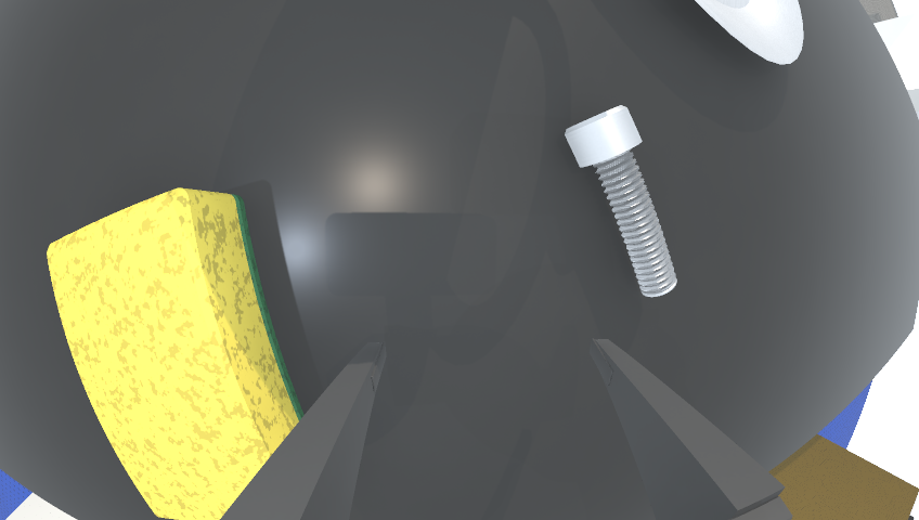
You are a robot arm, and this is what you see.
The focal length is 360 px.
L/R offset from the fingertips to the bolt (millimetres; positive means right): +47
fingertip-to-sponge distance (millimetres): 90
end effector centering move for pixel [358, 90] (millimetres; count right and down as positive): -44, -79
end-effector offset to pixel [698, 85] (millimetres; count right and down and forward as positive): +108, -99, +62
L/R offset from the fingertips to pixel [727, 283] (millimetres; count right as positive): +131
